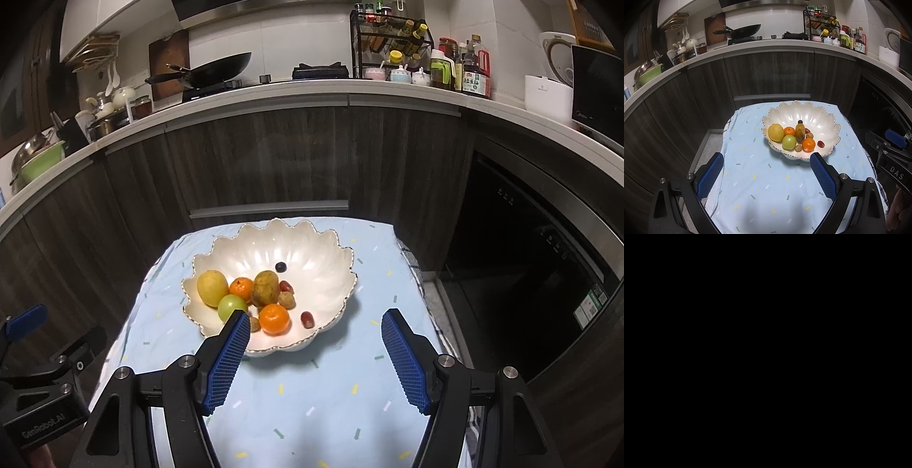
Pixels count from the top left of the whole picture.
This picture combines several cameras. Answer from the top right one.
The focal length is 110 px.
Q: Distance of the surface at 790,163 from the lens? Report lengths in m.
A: 0.329m
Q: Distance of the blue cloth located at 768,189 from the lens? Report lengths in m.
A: 0.270m
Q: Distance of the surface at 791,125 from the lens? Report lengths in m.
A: 0.455m
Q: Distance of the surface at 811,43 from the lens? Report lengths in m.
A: 0.488m
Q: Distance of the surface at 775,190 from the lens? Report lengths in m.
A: 0.265m
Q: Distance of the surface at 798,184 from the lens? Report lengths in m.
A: 0.273m
